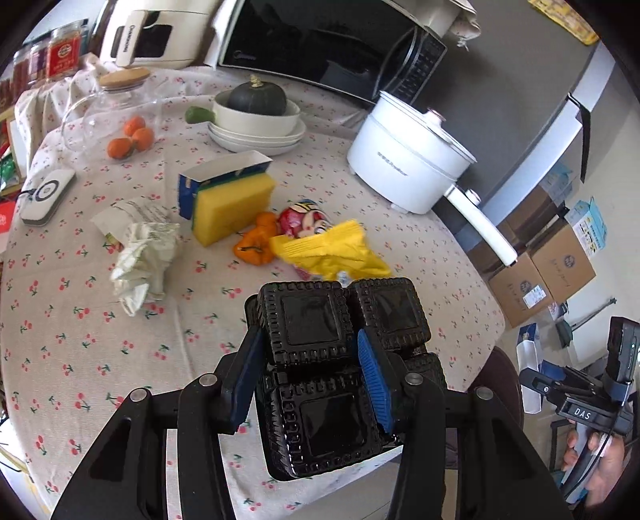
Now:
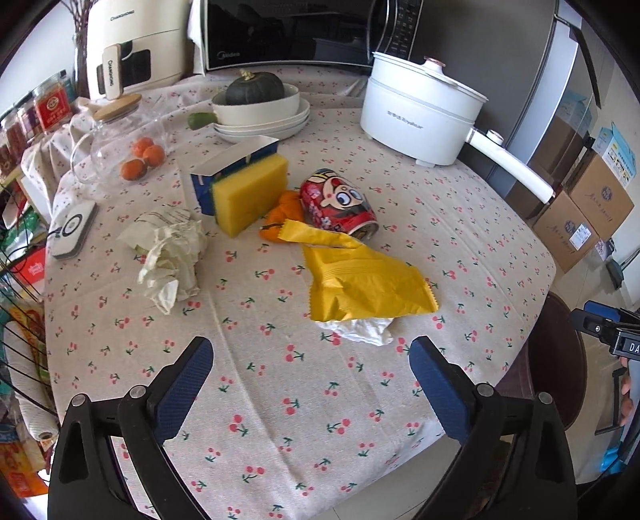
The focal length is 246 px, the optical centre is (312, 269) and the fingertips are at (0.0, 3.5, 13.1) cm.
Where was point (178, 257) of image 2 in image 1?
[152, 261]
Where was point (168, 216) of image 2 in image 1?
[146, 210]
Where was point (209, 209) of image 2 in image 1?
[188, 213]
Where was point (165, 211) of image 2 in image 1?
[143, 204]
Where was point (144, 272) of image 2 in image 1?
[119, 271]
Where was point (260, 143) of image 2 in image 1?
[253, 159]
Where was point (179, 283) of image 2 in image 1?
[148, 286]
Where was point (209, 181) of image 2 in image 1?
[196, 186]
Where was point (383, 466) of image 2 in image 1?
[326, 488]
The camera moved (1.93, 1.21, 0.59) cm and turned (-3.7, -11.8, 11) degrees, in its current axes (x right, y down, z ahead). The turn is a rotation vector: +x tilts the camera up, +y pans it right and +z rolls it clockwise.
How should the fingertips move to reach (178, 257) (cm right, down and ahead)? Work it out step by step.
In image 1: (152, 261)
Lens distortion: too large to triangulate
Depth by eye ≈ 17.3 cm
Right of the camera ≈ -10.6 cm
Down from the camera ≈ -1.0 cm
Offset = (right, down, depth) − fingertips = (-10.6, -1.0, 17.3) − (0.0, 3.5, 13.1) = (-10.6, -4.5, 4.2) cm
Between the fingers? no
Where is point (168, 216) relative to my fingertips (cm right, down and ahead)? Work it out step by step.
In image 1: (146, 210)
Lens distortion: too large to triangulate
Depth by eye ≈ 23.3 cm
Right of the camera ≈ -15.9 cm
Down from the camera ≈ -5.9 cm
Offset = (right, down, depth) − fingertips = (-15.9, -5.9, 23.3) − (0.0, 3.5, 13.1) = (-15.9, -9.4, 10.2) cm
Between the fingers? no
